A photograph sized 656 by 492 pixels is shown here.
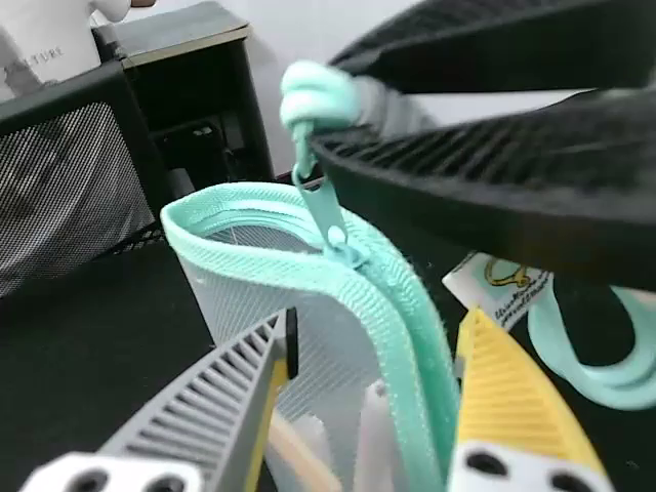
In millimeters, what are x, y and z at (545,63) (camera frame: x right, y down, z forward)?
(41, -32, 84)

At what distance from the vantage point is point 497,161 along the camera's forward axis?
6.4cm

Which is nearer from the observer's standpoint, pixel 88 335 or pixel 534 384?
pixel 534 384

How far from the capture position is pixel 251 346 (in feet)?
0.362

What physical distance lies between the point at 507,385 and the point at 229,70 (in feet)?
5.309

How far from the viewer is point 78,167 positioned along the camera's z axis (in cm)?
64.6

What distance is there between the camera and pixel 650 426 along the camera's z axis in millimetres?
291

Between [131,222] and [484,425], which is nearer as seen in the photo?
[484,425]

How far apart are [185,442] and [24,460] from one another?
13.50 inches

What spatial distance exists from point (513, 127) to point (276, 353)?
2.78 inches

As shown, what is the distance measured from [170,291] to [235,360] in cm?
37.9

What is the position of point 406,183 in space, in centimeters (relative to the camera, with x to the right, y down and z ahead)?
(1.3, -0.8, 6.7)

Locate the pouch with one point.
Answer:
(257, 278)

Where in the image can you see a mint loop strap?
(605, 382)

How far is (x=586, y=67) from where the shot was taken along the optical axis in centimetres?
8.3

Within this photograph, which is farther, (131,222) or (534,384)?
(131,222)

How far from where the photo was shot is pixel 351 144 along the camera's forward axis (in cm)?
8.1

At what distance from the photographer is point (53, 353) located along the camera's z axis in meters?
0.418

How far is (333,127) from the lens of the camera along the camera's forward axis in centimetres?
8.9
